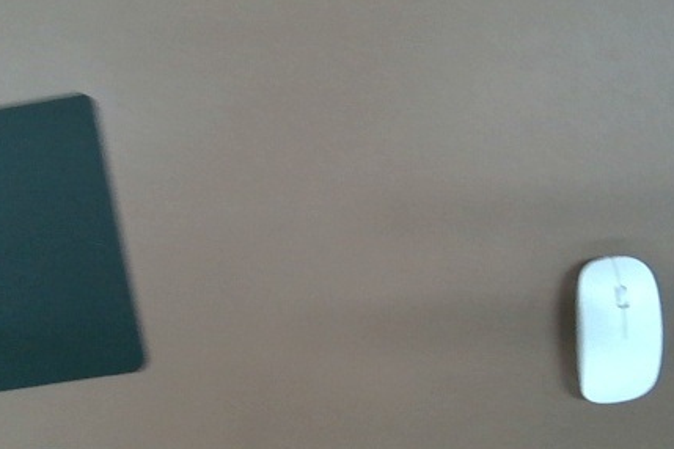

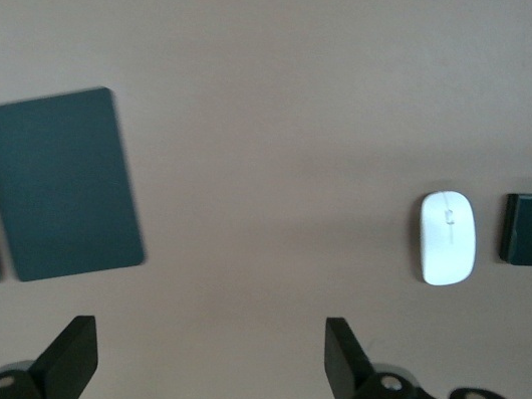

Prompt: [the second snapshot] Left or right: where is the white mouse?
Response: right

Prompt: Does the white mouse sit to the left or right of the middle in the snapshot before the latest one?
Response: right

